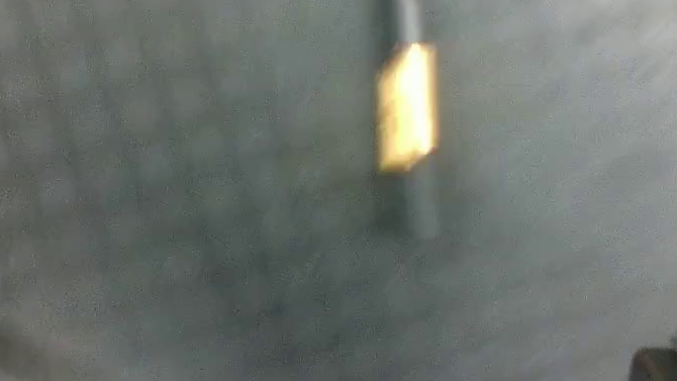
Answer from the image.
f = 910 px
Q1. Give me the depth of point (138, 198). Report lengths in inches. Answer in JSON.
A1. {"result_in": 7.7}

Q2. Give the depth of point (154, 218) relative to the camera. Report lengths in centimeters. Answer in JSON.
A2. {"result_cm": 19.7}

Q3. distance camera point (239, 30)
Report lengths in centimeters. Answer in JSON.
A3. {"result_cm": 19.0}

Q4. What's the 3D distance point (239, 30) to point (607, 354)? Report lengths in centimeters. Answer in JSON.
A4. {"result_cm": 11.0}

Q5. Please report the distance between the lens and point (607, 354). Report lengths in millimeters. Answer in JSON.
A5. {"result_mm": 208}

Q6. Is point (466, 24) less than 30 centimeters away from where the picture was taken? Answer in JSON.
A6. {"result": true}

